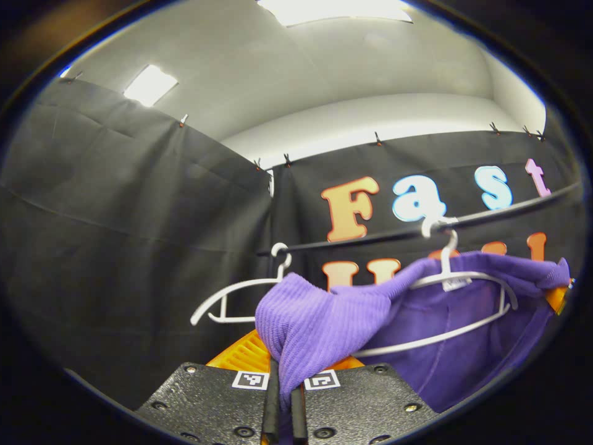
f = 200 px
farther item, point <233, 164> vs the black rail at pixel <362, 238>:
Point <233, 164>
